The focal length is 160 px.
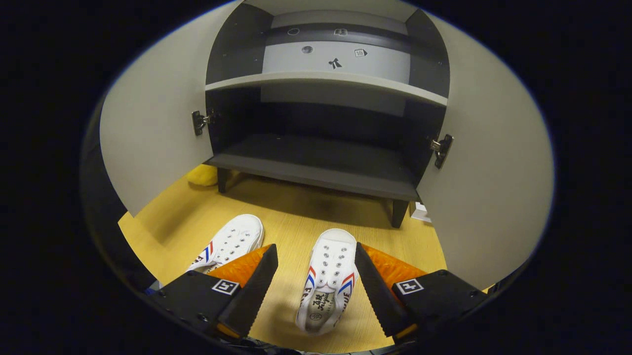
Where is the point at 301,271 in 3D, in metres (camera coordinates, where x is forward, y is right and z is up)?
(0.226, -0.025, -0.175)

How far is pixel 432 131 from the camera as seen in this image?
21.6 centimetres

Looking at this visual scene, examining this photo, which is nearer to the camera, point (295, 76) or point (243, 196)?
point (295, 76)

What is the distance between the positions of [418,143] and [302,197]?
0.317 m

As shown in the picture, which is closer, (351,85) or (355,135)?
(351,85)

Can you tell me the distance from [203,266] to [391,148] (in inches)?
22.37

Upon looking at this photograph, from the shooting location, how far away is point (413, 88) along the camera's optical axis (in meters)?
0.153

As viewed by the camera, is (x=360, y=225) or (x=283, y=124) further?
(x=283, y=124)

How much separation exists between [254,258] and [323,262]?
0.137 meters

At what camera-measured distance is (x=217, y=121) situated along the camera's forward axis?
29.6cm

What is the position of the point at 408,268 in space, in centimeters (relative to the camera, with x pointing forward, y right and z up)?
(8.4, 6.7, -7.3)

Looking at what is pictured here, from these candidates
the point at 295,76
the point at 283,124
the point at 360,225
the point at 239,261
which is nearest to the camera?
the point at 239,261

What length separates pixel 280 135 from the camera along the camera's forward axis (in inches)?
18.73

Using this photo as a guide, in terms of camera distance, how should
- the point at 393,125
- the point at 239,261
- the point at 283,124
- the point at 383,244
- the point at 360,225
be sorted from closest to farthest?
the point at 239,261, the point at 383,244, the point at 360,225, the point at 393,125, the point at 283,124

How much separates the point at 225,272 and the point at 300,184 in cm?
37.9

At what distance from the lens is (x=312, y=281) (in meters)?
0.179

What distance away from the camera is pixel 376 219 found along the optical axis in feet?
1.153

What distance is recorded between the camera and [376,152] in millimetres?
406

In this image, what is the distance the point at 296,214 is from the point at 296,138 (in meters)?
0.255

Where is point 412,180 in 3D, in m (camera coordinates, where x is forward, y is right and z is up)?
(0.289, 0.201, 0.001)

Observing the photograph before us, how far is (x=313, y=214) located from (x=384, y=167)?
0.200m

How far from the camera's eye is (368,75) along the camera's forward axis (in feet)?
1.181

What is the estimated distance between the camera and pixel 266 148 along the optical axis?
14.61 inches
